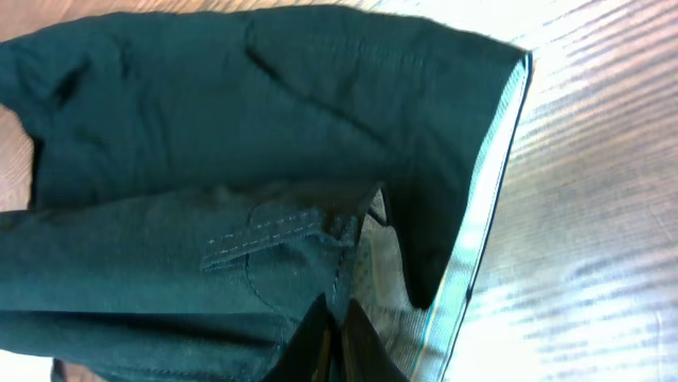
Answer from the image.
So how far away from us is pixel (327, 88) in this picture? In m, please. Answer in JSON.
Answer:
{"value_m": 0.245}
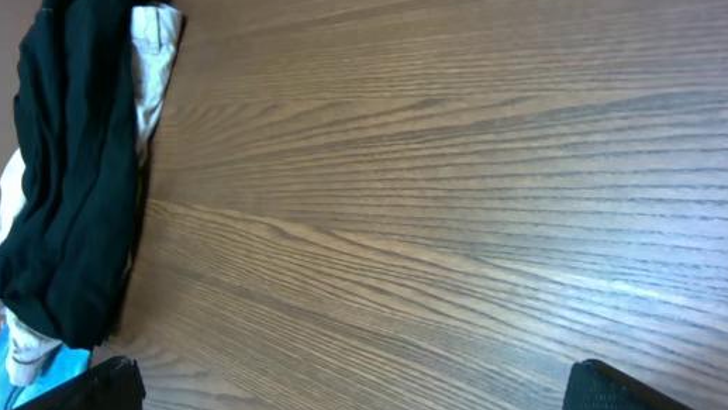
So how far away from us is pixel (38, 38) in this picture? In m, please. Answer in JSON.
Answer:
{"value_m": 0.610}
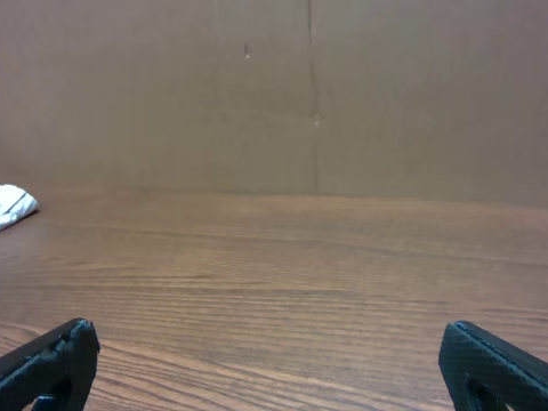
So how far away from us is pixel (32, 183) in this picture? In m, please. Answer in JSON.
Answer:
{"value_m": 0.816}
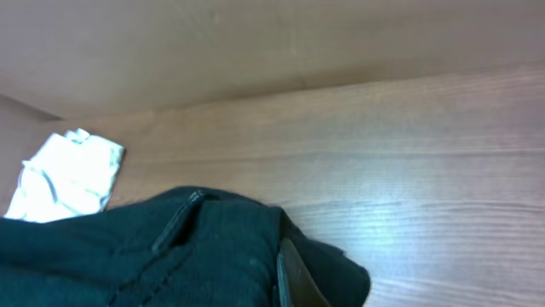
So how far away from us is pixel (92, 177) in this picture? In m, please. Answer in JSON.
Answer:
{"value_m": 0.699}
